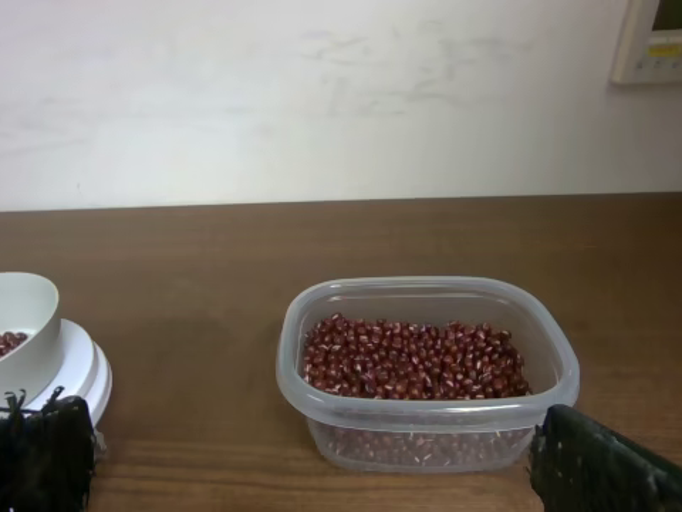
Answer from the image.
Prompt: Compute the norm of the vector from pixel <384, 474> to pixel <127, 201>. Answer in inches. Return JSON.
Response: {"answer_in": 20.5}

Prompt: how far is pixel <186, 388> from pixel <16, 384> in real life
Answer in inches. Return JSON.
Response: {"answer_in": 4.3}

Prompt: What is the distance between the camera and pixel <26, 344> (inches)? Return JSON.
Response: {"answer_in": 9.8}

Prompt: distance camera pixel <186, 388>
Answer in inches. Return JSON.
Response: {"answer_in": 13.1}

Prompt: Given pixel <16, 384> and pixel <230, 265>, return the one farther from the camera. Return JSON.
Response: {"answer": "pixel <230, 265>"}

